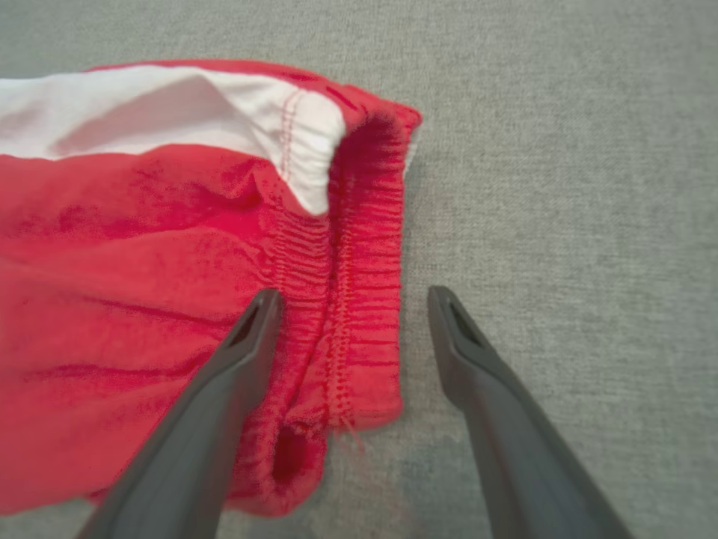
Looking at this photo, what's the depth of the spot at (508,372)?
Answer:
Maybe 7.9 cm.
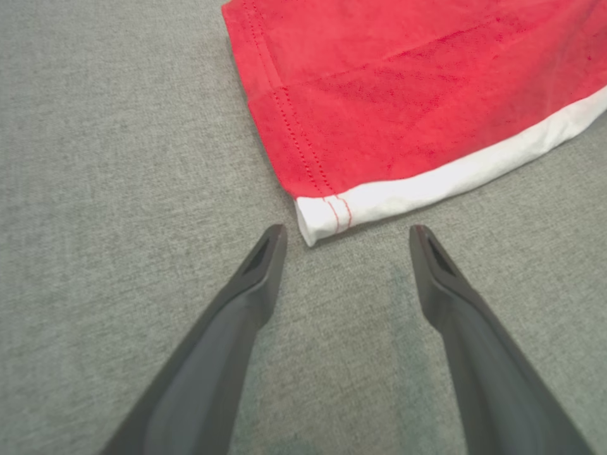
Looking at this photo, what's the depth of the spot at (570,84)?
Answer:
Maybe 14.3 cm.
